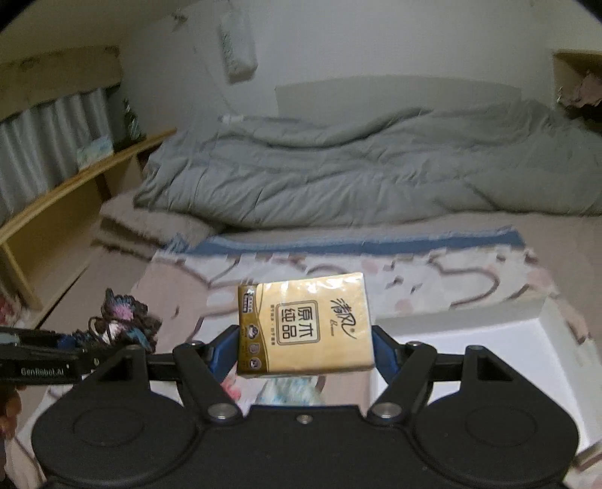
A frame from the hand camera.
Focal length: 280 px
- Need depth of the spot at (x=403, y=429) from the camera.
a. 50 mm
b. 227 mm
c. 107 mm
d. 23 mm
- a
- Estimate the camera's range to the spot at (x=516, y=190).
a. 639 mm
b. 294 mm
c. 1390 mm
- a
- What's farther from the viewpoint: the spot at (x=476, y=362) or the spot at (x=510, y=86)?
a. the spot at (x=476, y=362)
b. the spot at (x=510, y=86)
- b
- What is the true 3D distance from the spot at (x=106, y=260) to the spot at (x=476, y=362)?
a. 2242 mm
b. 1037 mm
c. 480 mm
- b
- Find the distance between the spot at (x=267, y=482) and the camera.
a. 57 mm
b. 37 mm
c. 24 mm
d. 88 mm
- b
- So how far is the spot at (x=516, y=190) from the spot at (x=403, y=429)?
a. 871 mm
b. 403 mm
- a
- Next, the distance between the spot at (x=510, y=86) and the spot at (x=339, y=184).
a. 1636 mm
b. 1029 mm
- b
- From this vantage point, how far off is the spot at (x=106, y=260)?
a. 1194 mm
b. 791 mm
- b
